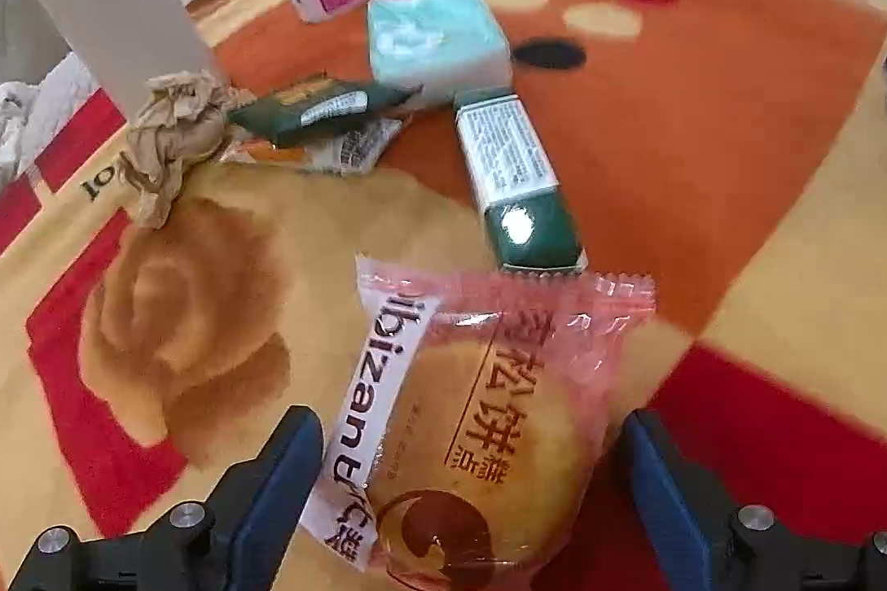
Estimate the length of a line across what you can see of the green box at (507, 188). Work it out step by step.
True span ≈ 2.2 cm
Edges: (475, 200), (553, 172)
Span in pixels = √((553 − 475)² + (200 − 172)²) = 83 px
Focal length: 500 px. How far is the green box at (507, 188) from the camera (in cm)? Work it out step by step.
Depth = focal length × true span ÷ span in pixels = 500 × 2.2 ÷ 83 = 13.3 cm
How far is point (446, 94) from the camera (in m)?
0.18
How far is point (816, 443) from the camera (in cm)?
10.1
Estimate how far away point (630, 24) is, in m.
0.20
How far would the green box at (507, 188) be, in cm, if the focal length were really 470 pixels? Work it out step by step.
Depth = focal length × true span ÷ span in pixels = 470 × 2.2 ÷ 83 = 12.5 cm
